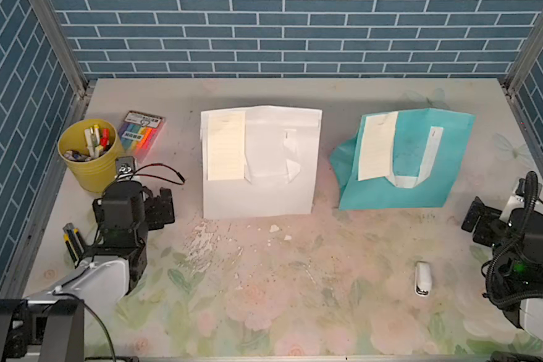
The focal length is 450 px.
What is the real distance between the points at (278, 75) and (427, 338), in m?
0.738
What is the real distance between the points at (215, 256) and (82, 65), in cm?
66.7
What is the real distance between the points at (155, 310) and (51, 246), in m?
0.268
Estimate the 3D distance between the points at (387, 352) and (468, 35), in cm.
77.8
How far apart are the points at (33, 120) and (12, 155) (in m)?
0.112
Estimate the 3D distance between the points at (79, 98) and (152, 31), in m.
0.313
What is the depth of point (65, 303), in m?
0.466
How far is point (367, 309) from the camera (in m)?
0.858
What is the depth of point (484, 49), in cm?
119.2
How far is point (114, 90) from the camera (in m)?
1.233
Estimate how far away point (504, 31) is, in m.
1.148
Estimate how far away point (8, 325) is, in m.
0.445
